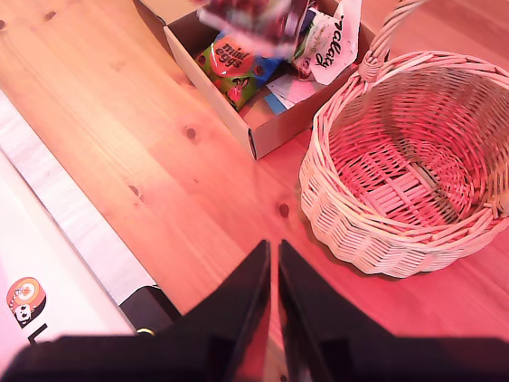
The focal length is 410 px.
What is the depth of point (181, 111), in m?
0.532
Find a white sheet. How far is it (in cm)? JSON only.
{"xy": [25, 247], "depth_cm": 44.6}
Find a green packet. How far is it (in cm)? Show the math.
Pixel: (234, 60)
Endpoints: (215, 40), (260, 89)
Apparent size = sqrt((260 - 215)**2 + (89 - 40)**2) = 67 px
Physical size ~ 8.7 cm
Distance = focal length * physical size / apparent size = 410 * 8.7 / 67 = 53.2 cm
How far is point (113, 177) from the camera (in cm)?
49.1
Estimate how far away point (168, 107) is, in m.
0.537
